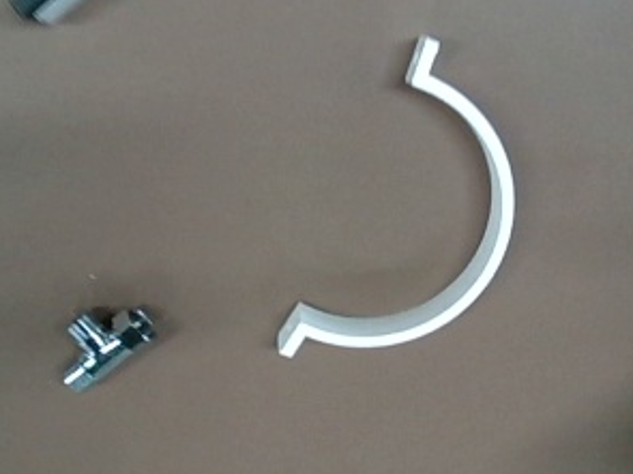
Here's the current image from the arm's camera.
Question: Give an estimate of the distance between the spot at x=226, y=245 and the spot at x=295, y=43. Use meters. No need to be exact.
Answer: 0.12 meters.

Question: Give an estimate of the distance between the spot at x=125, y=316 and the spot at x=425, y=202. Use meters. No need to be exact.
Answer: 0.18 meters.

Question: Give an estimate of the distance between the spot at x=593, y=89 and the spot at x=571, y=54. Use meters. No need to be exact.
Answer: 0.02 meters.

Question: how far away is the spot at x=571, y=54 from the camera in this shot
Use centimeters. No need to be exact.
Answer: 46 centimeters.

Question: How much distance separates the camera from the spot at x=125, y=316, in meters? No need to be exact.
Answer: 0.48 meters.

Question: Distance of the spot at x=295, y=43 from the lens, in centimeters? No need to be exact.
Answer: 45 centimeters.

